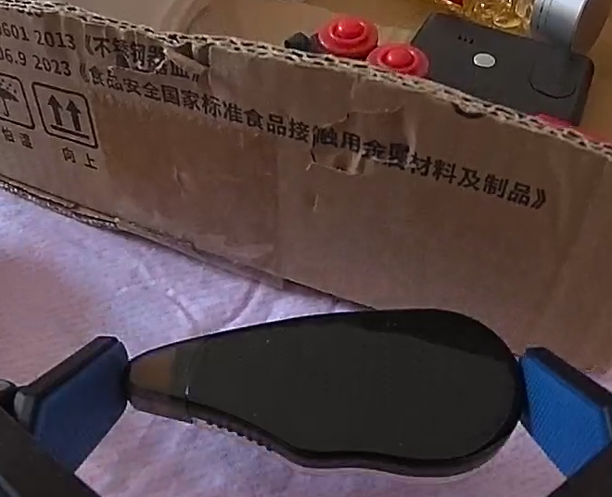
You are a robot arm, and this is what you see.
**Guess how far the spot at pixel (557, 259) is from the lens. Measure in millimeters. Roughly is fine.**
~150 mm

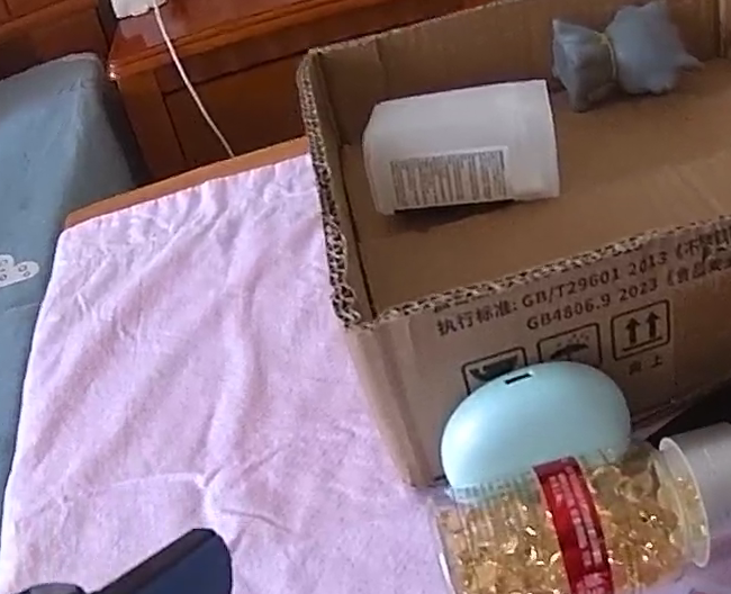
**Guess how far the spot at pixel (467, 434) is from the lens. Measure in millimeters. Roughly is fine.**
~244 mm

